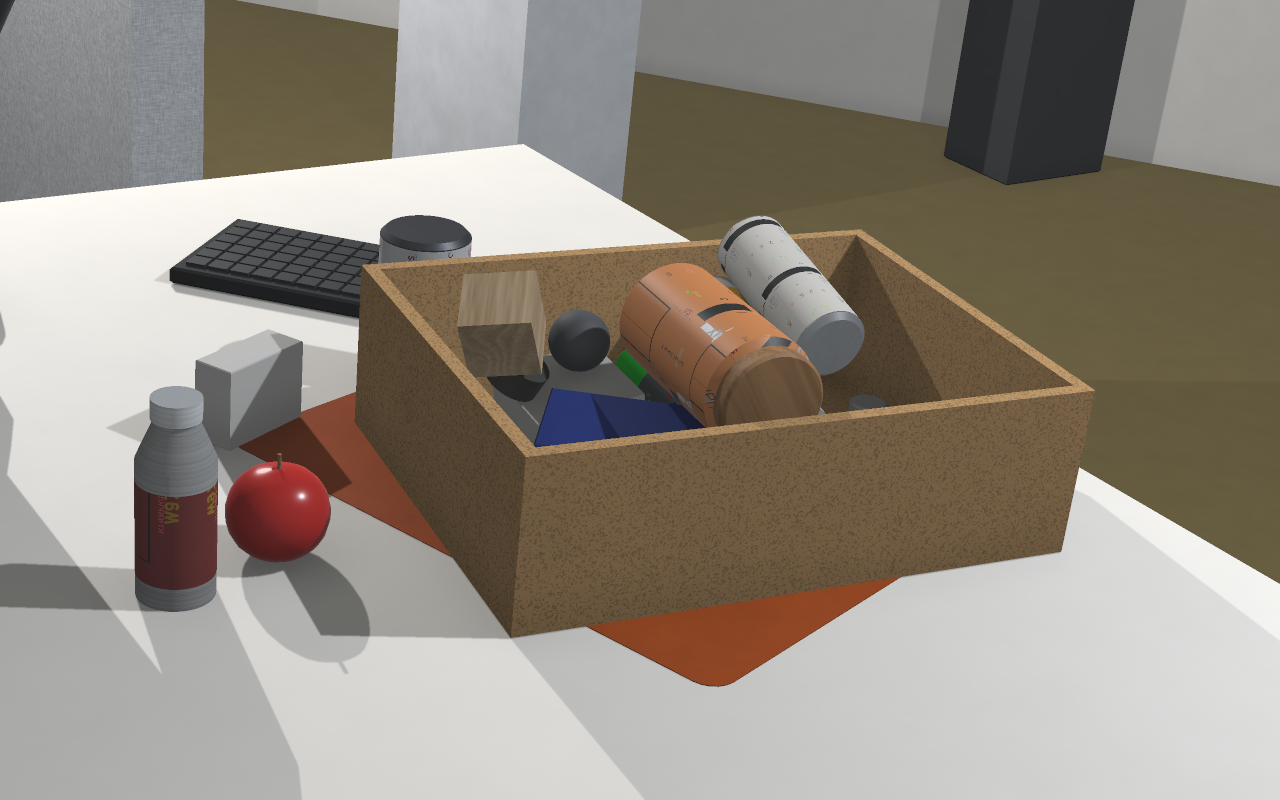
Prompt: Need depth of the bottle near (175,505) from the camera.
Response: 1.17 m

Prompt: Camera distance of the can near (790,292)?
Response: 1.39 m

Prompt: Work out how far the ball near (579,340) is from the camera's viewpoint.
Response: 1.38 m

